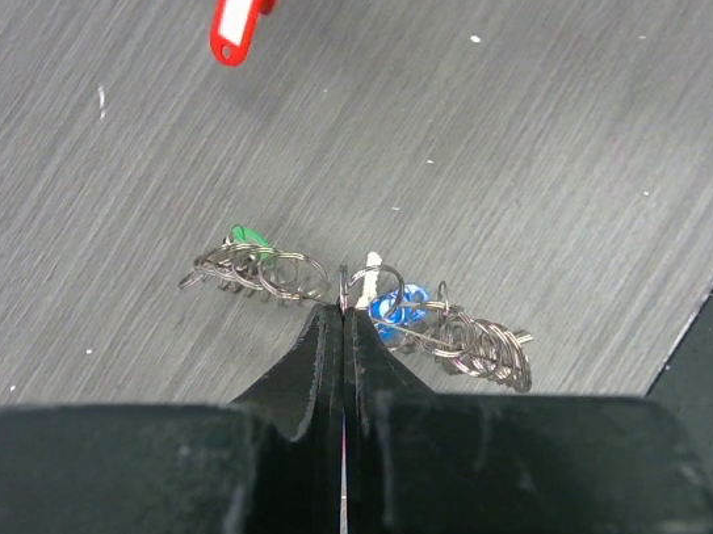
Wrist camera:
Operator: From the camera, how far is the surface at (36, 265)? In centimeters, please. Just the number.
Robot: 32.5
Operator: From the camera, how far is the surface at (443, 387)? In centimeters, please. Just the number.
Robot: 29.9
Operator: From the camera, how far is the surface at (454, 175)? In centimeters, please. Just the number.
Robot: 30.3
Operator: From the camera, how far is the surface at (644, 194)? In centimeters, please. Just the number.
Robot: 29.3
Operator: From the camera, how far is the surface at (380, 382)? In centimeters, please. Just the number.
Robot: 8.9
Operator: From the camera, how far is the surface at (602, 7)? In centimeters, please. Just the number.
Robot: 30.1
